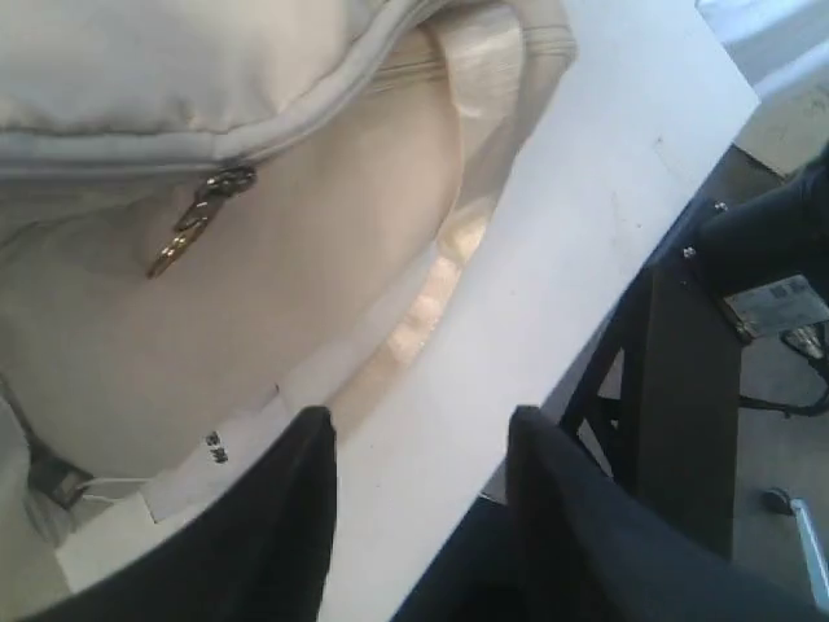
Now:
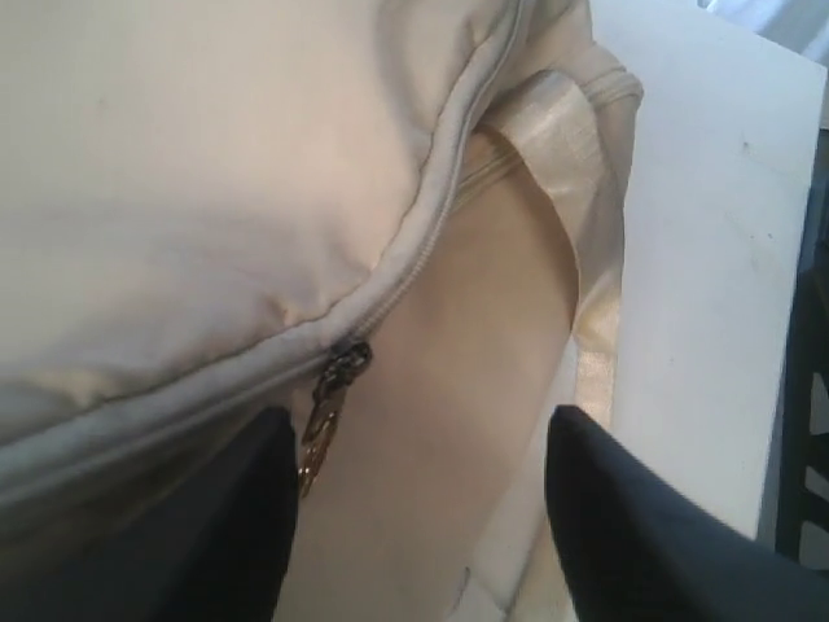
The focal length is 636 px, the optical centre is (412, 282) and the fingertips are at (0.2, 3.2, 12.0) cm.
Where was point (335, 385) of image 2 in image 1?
[215, 193]
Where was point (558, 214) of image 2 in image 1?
[461, 132]
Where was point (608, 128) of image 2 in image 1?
[532, 76]
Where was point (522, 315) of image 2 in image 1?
[400, 204]
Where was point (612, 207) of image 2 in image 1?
[508, 146]
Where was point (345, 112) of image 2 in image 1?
out of view
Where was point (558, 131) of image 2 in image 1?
[488, 61]
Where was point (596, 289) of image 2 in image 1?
[469, 208]
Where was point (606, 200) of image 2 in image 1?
[506, 138]
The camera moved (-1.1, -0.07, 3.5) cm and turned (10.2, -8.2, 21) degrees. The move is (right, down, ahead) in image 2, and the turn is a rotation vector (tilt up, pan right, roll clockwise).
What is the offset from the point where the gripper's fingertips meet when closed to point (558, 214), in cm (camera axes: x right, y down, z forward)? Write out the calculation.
Same point in image 1: (461, 132)
Lens distortion: small
Corrected for the turn = (461, 132) rotated by (-10.2, 8.2, -21) degrees = (513, 220)
Parallax in x = 513 - 558 = -45 px
Pixels from centre = 513 - 412 = 101 px
Depth = (focal length × move right - pixels from centre × move ahead) / parallax = (636 × (-1.1) - 101 × 3.5) / (-45) = (-699.6 - 353.5) / (-45) = -1053.1 / (-45) = 23.4 cm
Right of the camera = (x - centre x) × depth / focal length = (558 - 412) × 23.4 / 636 = 5.4 cm
Down from the camera = (y - centre y) × depth / focal length = (214 - 282) × 23.4 / 636 = -2.5 cm
Offset = (right, down, depth) - fingertips = (5.4, -2.5, 23.4) - (0.2, 3.2, 12.0) = (5.2, -5.7, 11.4) cm
Would closing now pinch that exact spot? no
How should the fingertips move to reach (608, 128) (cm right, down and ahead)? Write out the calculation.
Same point in image 1: (532, 76)
Lens distortion: small
Corrected for the turn = (532, 76) rotated by (-10.2, 8.2, -21) degrees = (558, 145)
Parallax in x = 558 - 608 = -50 px
Pixels from centre = 558 - 412 = 146 px
Depth = (focal length × move right - pixels from centre × move ahead) / parallax = (636 × (-1.1) - 146 × 3.5) / (-50) = (-699.6 - 511) / (-50) = -1210.6 / (-50) = 24.2 cm
Right of the camera = (x - centre x) × depth / focal length = (608 - 412) × 24.2 / 636 = 7.5 cm
Down from the camera = (y - centre y) × depth / focal length = (128 - 282) × 24.2 / 636 = -5.9 cm
Offset = (right, down, depth) - fingertips = (7.5, -5.9, 24.2) - (0.2, 3.2, 12.0) = (7.3, -9.1, 12.2) cm
Would closing now pinch that exact spot? no
